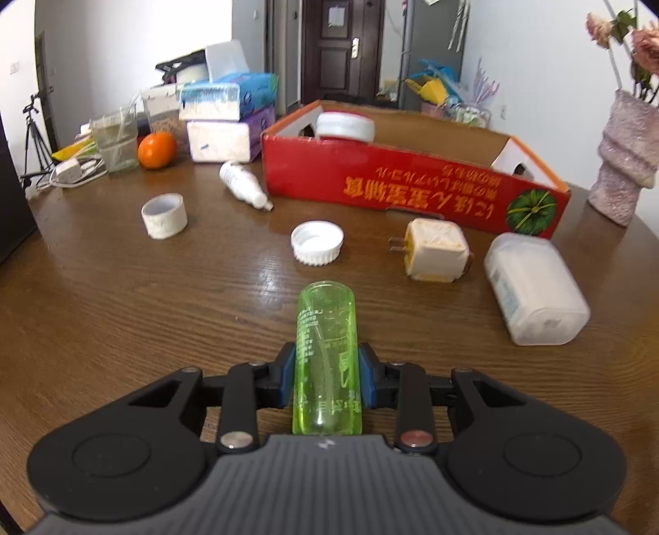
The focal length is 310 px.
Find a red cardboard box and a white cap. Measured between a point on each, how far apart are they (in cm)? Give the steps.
Red cardboard box: at (424, 164), depth ≈ 26.7 cm
White cap: at (316, 242), depth ≈ 25.0 cm
Offset across the image ≈ 12.6 cm
Depth offset = 26.7 - 25.0 = 1.7 cm
Total distance = sqrt(offset across the image^2 + depth offset^2) = sqrt(12.6^2 + 1.7^2) = 12.7 cm
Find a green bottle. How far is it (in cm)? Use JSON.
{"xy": [325, 398], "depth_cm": 11.8}
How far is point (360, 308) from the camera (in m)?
0.214
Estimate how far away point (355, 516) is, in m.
0.039
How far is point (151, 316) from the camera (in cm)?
19.8
